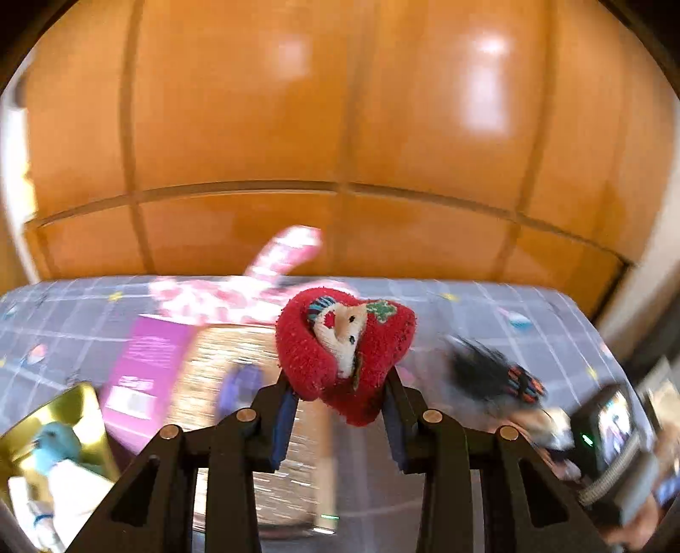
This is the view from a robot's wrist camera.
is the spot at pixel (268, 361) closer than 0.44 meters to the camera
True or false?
true
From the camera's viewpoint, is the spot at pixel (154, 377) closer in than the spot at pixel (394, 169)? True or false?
true
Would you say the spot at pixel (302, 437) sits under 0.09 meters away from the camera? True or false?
false
